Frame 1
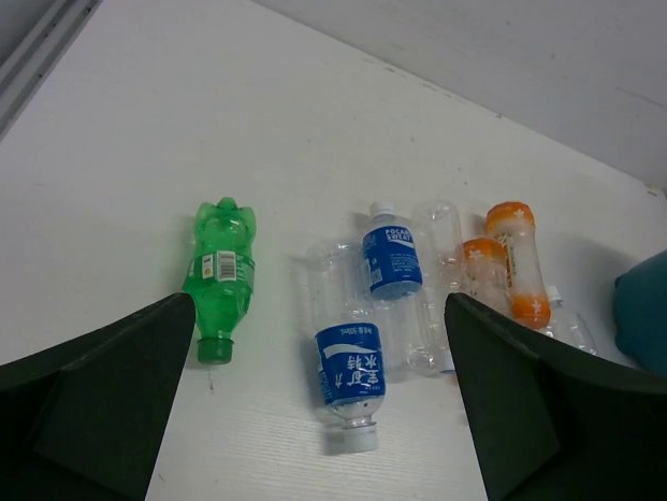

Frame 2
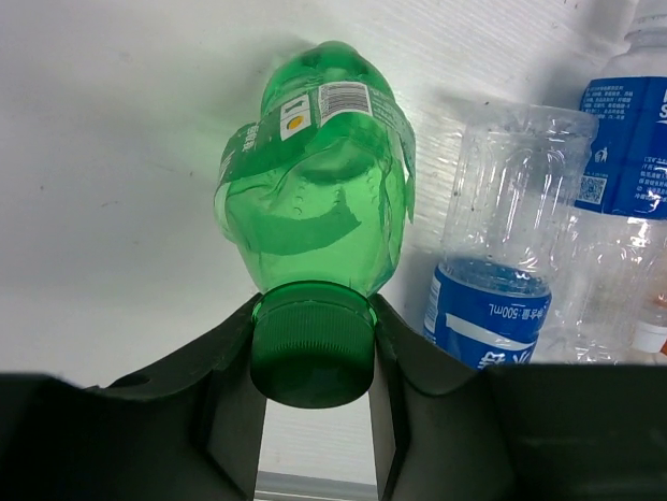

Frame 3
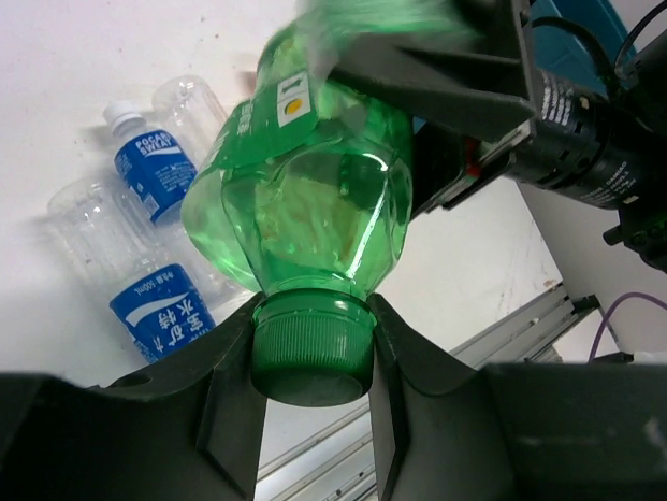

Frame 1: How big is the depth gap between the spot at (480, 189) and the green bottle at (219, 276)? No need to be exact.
about 29 cm
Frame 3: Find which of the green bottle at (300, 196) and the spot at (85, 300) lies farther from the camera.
the spot at (85, 300)
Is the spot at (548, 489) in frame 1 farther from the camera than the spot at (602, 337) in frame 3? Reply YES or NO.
NO
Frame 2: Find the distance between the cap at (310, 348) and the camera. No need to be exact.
about 10 cm
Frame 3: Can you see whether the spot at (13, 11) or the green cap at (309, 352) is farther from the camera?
the spot at (13, 11)
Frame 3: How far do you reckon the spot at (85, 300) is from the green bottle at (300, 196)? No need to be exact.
about 30 cm
